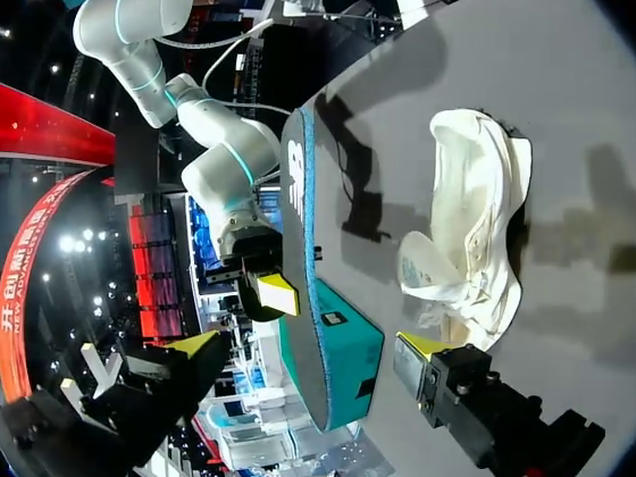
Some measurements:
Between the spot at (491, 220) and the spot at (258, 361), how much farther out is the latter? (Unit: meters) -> 4.8 m.
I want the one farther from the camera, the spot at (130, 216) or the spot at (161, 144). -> The spot at (130, 216).
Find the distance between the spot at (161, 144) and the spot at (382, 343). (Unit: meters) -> 2.5 m.
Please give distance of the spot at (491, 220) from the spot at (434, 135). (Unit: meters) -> 0.1 m.
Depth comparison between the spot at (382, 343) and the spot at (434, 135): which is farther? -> The spot at (382, 343).
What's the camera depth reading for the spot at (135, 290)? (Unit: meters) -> 5.2 m.
